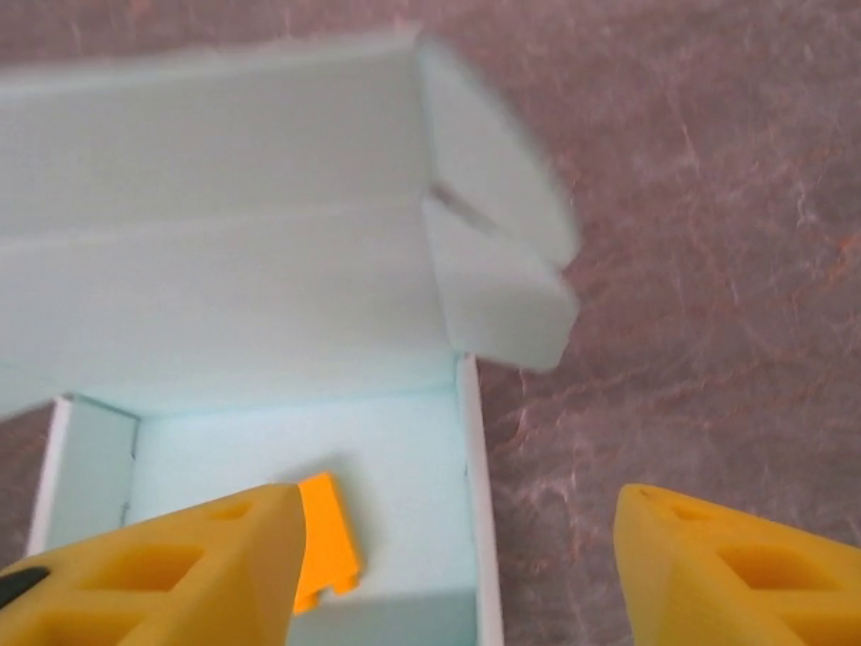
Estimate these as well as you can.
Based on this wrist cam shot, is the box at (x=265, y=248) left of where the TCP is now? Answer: Yes.
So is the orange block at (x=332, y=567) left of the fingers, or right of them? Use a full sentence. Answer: The lateral correction needed for the orange block at (x=332, y=567) is to the left.
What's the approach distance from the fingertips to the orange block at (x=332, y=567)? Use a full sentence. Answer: Depth-wise, along the approach, the orange block at (x=332, y=567) lies in front of the fingers by 6.8 cm.
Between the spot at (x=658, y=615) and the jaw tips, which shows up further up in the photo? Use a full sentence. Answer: The jaw tips are further up in the photo.
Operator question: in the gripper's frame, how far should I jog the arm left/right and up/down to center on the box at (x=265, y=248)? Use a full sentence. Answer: To center the box at (x=265, y=248) on the tool axis, the gripper moves 4.4 cm left and 2.9 cm up.
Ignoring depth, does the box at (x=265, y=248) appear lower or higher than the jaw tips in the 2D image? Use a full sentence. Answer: The box at (x=265, y=248) is higher in the 2D image.
